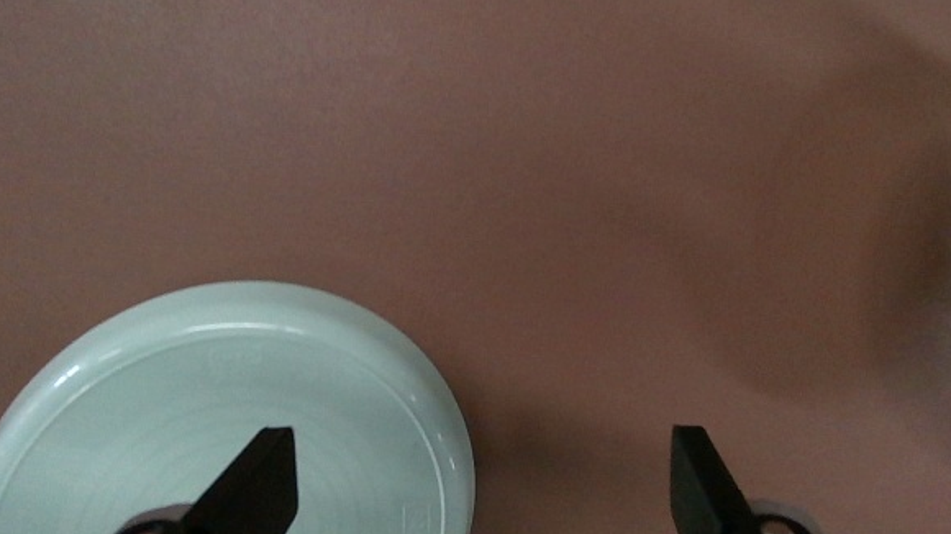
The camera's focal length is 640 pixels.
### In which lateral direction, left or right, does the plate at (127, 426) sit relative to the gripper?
left

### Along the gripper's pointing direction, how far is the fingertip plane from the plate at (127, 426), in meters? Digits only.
0.058

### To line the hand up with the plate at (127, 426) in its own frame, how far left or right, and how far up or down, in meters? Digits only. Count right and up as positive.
(-0.131, -0.024)

